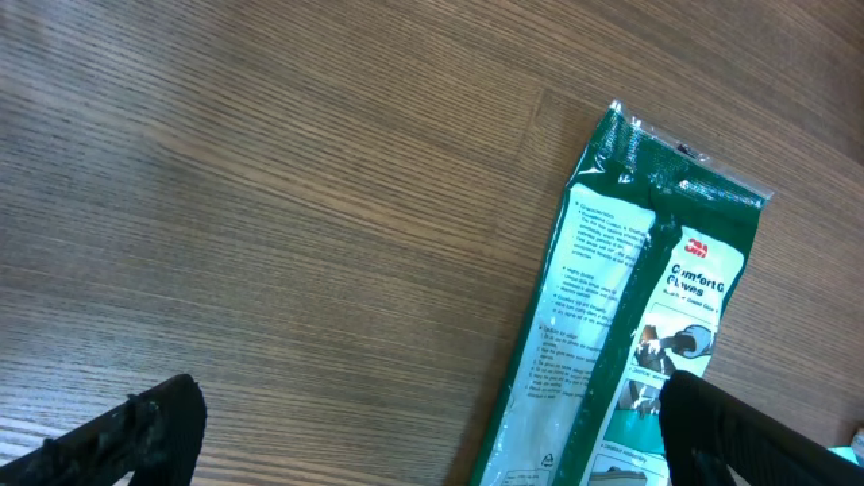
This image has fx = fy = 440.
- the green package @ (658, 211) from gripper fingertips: 20 centimeters
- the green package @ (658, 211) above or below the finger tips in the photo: above
